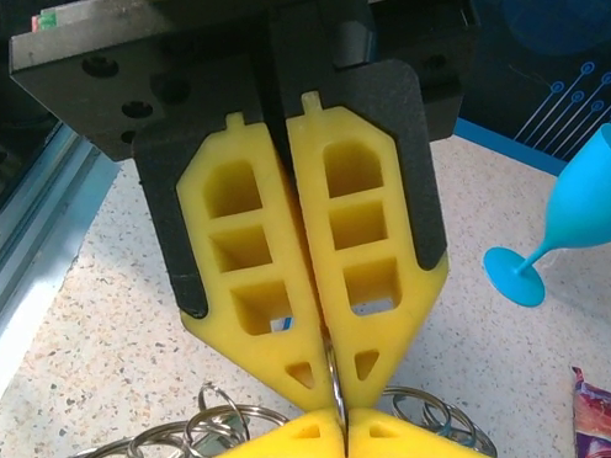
depth from camera for the spot at pixel <399, 308>
[inches]
Answer: 4 in.
I'd like the distance from the camera to the spot at pixel <54, 172>. [inches]
Answer: 15 in.
Which of the spot at pixel <532, 64> and the spot at pixel <161, 153> is the camera farther from?
Answer: The spot at pixel <532, 64>.
Where along the depth axis is the spot at pixel <279, 339>, counting from the camera? [inches]
Answer: 4 in.
What depth does the camera see the spot at pixel <242, 297> at? [inches]
Answer: 4 in.
Tell me how far into the scene the spot at pixel <554, 49> sits, measured from the camera. [inches]
Answer: 25 in.
Can you estimate how far the spot at pixel <532, 64> is from the spot at pixel <242, 297>? [inches]
Answer: 27 in.
